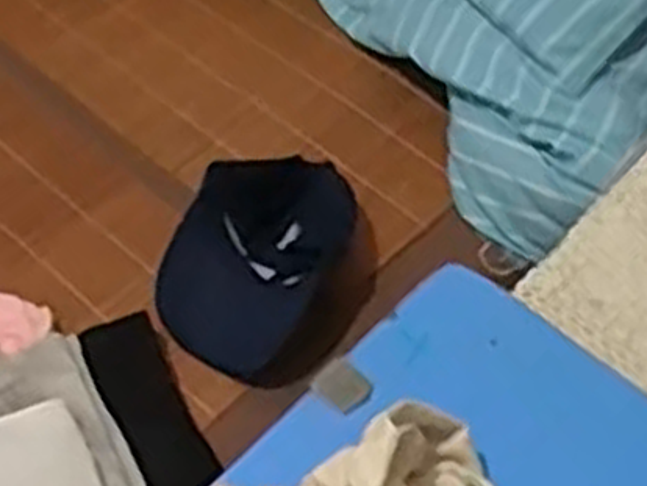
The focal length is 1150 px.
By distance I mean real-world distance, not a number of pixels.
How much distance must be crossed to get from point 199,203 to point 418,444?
56.9 cm

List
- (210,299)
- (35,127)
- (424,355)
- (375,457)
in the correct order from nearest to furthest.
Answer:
(375,457), (424,355), (210,299), (35,127)

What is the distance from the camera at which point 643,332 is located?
2.255 ft

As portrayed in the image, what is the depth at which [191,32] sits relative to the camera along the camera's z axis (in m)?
1.339

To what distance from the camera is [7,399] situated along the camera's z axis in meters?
0.965

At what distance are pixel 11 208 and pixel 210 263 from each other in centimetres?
24.0

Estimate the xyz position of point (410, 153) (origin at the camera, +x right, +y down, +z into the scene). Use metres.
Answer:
(0.090, -0.093, 1.195)

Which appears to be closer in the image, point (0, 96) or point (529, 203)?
point (529, 203)

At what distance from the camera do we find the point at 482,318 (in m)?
0.675

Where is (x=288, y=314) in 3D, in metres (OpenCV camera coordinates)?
(-0.032, 0.066, 1.085)

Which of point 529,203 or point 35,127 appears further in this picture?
point 35,127

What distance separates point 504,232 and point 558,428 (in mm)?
491

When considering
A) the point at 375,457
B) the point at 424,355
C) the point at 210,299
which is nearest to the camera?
the point at 375,457

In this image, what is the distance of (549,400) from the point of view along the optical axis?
65.3cm

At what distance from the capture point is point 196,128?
1260 mm

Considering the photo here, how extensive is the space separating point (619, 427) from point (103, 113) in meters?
0.780

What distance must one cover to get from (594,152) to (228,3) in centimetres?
50.5

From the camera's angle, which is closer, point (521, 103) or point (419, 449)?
point (419, 449)

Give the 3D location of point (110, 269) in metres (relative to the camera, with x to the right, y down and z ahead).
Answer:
(-0.206, 0.025, 1.138)

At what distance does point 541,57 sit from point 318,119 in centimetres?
26.1

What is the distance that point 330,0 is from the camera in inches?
52.26

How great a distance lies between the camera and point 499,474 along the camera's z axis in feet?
2.043

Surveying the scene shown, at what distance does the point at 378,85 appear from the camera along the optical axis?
1.260 meters
